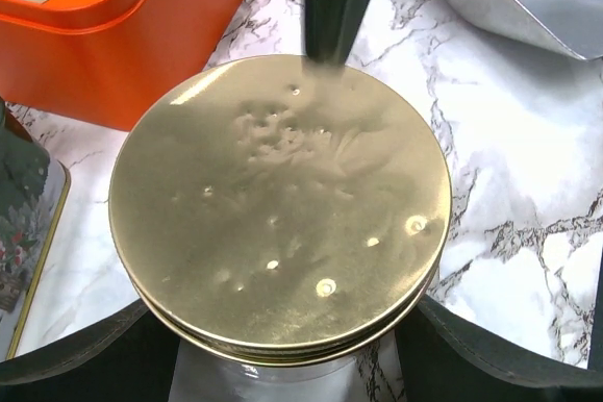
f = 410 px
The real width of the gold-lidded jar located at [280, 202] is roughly eight centimetres.
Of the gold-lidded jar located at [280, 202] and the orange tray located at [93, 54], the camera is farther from the orange tray.
